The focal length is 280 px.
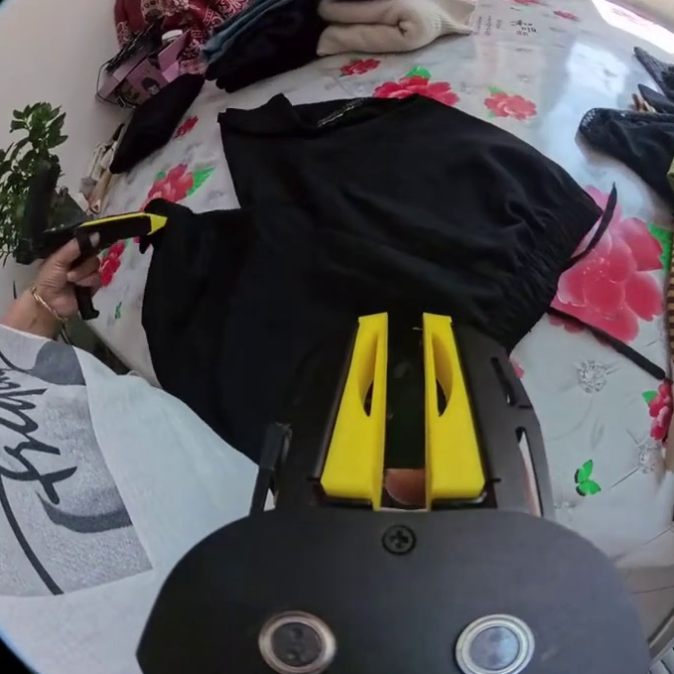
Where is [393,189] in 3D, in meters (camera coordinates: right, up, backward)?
(0.060, 0.169, -0.288)

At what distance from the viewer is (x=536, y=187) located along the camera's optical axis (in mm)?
221

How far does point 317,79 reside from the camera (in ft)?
1.35

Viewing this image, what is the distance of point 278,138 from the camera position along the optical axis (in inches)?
15.13

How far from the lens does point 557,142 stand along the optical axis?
9.19 inches

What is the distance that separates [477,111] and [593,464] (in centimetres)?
46.0

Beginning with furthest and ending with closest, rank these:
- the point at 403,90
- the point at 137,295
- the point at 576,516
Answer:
the point at 137,295 > the point at 403,90 > the point at 576,516

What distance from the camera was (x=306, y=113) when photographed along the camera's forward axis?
375 millimetres

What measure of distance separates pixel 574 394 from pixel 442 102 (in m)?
0.41

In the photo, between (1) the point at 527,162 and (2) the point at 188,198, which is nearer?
(1) the point at 527,162

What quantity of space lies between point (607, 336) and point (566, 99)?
0.39 metres

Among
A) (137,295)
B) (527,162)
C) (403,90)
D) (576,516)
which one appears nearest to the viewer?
(576,516)

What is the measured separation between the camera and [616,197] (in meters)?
0.20

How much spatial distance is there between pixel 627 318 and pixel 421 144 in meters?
0.31

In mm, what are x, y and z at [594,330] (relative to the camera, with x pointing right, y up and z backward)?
(244, 4, -194)

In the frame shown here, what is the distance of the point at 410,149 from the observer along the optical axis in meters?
0.29

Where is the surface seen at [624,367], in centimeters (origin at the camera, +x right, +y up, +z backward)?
(27.3, -3.5, -17.5)

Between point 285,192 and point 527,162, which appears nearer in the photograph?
point 527,162

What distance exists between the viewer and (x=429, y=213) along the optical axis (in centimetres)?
26.3

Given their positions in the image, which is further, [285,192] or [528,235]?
[285,192]

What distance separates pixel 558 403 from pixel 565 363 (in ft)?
0.12

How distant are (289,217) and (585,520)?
467mm

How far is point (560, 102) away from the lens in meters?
0.24
